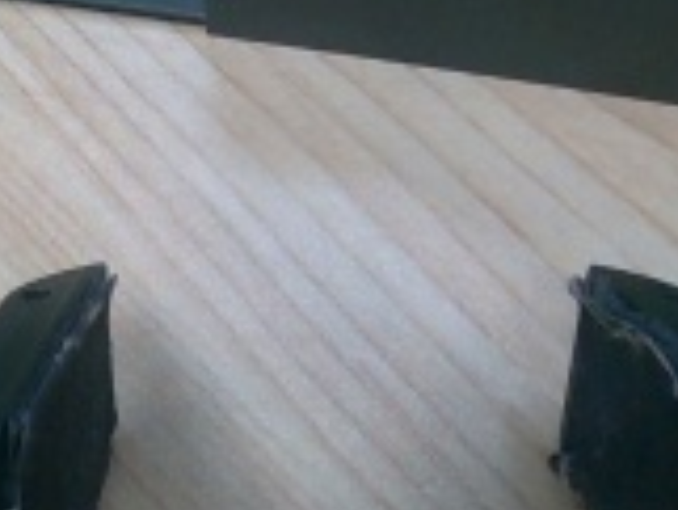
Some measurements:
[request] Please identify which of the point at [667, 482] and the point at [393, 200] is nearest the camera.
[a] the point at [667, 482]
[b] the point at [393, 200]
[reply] [a]
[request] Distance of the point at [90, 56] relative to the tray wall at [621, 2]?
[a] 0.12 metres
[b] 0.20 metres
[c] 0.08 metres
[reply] [c]
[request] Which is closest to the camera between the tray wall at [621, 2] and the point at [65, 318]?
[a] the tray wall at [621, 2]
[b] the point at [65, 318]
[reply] [b]
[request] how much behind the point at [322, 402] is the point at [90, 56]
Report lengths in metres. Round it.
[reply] 0.03 metres
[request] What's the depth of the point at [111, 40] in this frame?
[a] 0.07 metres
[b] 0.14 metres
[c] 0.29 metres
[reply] [b]
